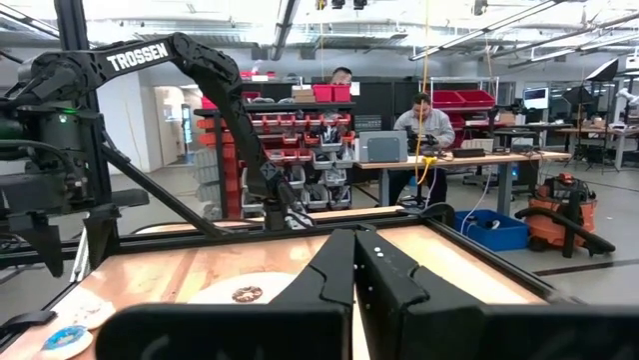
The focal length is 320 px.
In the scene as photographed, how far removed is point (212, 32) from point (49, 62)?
15.378 feet

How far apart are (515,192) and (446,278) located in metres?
3.546

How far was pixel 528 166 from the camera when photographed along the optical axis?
3468mm

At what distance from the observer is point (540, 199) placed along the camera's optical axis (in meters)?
2.453

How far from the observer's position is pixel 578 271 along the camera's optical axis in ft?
6.823

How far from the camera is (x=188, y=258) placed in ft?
2.086

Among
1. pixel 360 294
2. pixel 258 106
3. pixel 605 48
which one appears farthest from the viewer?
pixel 605 48

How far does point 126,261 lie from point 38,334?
21.8 centimetres

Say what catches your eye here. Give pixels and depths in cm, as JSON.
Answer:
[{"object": "table", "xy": [477, 159], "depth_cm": 243.7}]

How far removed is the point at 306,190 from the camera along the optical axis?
2268 mm

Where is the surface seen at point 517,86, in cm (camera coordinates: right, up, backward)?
(305.4, 147.5, -498.3)

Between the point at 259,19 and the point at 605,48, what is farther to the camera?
the point at 605,48

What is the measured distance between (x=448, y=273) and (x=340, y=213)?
35.2cm

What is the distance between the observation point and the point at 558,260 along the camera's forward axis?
222.8 cm

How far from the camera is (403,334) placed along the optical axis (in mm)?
58

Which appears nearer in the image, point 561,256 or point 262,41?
point 561,256

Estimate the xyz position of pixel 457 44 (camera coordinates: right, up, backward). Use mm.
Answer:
(2045, 2049, -4809)

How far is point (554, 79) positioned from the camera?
499.5cm
